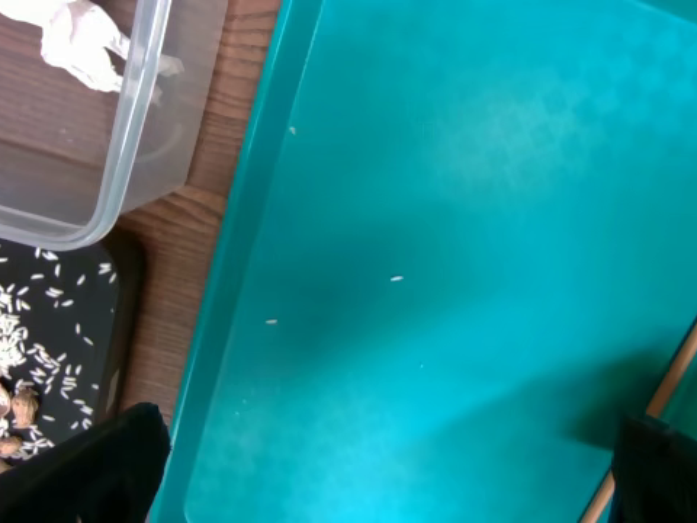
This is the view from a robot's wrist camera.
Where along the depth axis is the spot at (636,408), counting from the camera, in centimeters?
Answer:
27.3 cm, roughly.
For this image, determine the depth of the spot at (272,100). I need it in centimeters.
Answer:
Estimated at 24.1 cm.
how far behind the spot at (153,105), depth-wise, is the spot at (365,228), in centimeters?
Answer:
The spot at (365,228) is farther by 8.7 cm.
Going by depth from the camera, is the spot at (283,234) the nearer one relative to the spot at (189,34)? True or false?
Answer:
false
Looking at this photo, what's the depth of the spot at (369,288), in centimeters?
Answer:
Depth: 26.5 cm.
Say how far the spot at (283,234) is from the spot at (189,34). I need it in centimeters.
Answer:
Close to 10.3 cm.
